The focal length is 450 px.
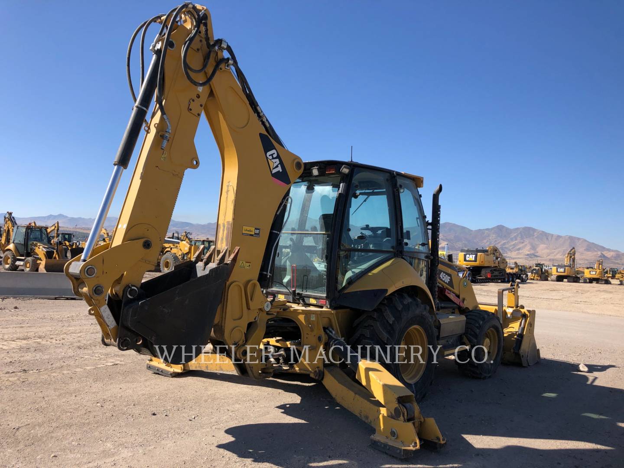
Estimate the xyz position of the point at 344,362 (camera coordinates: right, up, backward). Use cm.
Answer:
(33, -128, -448)

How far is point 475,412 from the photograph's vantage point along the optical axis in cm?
505

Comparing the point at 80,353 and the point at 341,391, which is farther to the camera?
the point at 80,353

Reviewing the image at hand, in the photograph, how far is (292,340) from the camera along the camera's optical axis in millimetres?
4887

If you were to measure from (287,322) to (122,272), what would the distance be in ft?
6.64

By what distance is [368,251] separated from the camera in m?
5.15

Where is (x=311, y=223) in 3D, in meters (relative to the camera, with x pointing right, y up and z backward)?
(-0.01, 0.12, -5.21)

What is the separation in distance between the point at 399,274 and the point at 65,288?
38.8 ft

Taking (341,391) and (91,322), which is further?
(91,322)

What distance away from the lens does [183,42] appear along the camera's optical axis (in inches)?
144

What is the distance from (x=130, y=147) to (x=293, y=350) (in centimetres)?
248

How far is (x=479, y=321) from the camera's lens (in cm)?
675

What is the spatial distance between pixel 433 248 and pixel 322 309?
2284 millimetres

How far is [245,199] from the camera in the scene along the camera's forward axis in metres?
3.98

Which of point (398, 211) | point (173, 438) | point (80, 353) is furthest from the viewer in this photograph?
point (80, 353)

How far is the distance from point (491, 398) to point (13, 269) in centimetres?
2364

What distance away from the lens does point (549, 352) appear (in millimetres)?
8742

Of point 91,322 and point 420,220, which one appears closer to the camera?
point 420,220

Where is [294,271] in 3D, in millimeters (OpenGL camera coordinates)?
(-208, -439, -5195)

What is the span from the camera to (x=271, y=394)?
5.26 meters

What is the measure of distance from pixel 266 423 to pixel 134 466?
1.33 meters

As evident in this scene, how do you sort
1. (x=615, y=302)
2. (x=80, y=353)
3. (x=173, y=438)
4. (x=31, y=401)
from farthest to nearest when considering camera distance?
(x=615, y=302) > (x=80, y=353) > (x=31, y=401) > (x=173, y=438)

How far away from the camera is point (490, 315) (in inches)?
275
